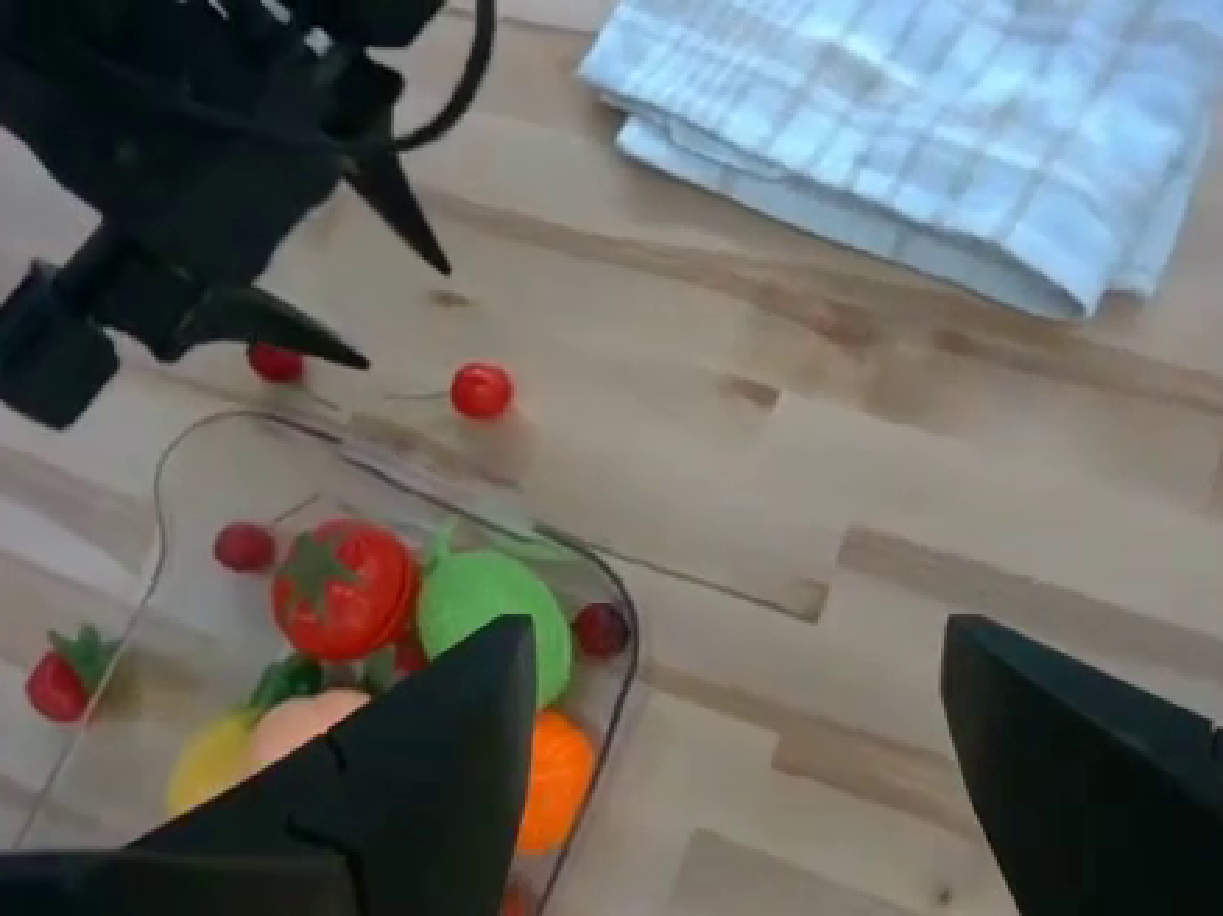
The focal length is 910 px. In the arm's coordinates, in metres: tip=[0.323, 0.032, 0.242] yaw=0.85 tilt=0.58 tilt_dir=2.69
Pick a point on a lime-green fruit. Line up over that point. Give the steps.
Lime-green fruit: at (478, 585)
Going straight down, the gripper lands at: (813, 671)
Gap right in the picture ≈ -0.119 m
Gap up in the picture ≈ 0.031 m
Picture right, in the arm's axes = (cos(yaw), sin(yaw)) = (cos(0.85), sin(0.85)) = (0.660, 0.751)
Picture up, in the arm's axes = (-sin(yaw), cos(yaw)) = (-0.751, 0.660)
Move = gap right · picture right + gap up · picture up = -0.119 · (0.660, 0.751) + 0.031 · (-0.751, 0.660) = (-0.102, -0.069) m
Target = tip + move = (0.323, 0.032) + (-0.102, -0.069) = (0.221, -0.037) m
Distance to move = √((-0.102)² + (-0.069)²) = 0.123 m
Lined up already (within 0.02 m)? 0.123 ≥ 0.02, so no
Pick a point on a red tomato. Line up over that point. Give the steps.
Red tomato: at (342, 585)
Going straight down, the gripper lands at: (813, 671)
Gap right in the picture ≈ -0.167 m
Gap up in the picture ≈ 0.030 m
Picture right, in the arm's axes = (cos(yaw), sin(yaw)) = (cos(0.85), sin(0.85)) = (0.660, 0.751)
Picture up, in the arm's axes = (-sin(yaw), cos(yaw)) = (-0.751, 0.660)
Move = gap right · picture right + gap up · picture up = -0.167 · (0.660, 0.751) + 0.030 · (-0.751, 0.660) = (-0.133, -0.106) m
Target = tip + move = (0.323, 0.032) + (-0.133, -0.106) = (0.190, -0.074) m
Distance to move = √((-0.133)² + (-0.106)²) = 0.170 m
Lined up already (within 0.02 m)? 0.170 ≥ 0.02, so no
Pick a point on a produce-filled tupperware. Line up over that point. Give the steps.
Produce-filled tupperware: at (255, 470)
Going straight down, the gripper lands at: (813, 671)
Gap right in the picture ≈ -0.242 m
Gap up in the picture ≈ 0.087 m
Picture right, in the arm's axes = (cos(yaw), sin(yaw)) = (cos(0.85), sin(0.85)) = (0.660, 0.751)
Picture up, in the arm's axes = (-sin(yaw), cos(yaw)) = (-0.751, 0.660)
Move = gap right · picture right + gap up · picture up = -0.242 · (0.660, 0.751) + 0.087 · (-0.751, 0.660) = (-0.225, -0.124) m
Target = tip + move = (0.323, 0.032) + (-0.225, -0.124) = (0.098, -0.092) m
Distance to move = √((-0.225)² + (-0.124)²) = 0.257 m
Lined up already (within 0.02 m)? 0.257 ≥ 0.02, so no
